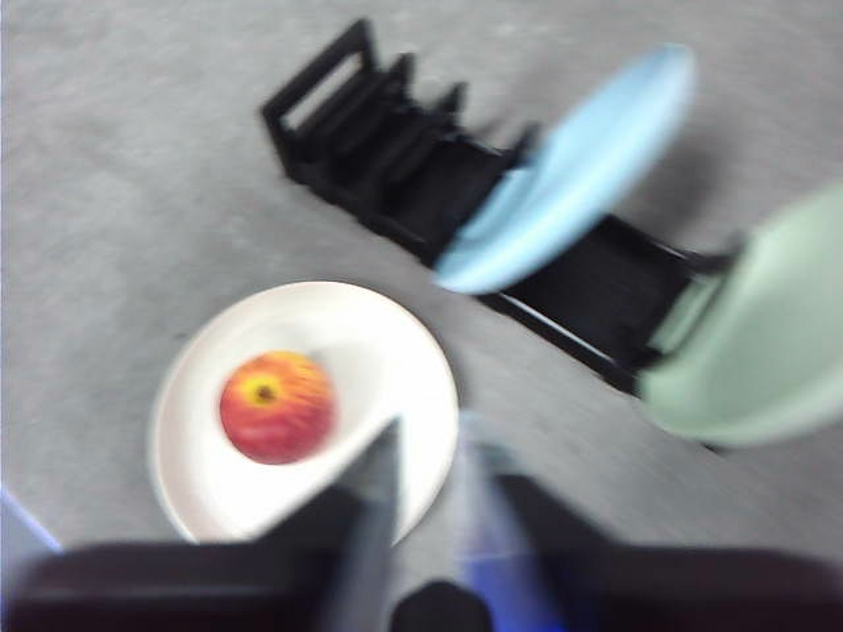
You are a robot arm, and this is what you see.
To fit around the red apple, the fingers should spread 67 mm.
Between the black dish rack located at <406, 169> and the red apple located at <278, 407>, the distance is 210 mm.
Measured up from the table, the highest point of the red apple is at 66 mm.
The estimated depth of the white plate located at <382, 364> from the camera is 429 mm.
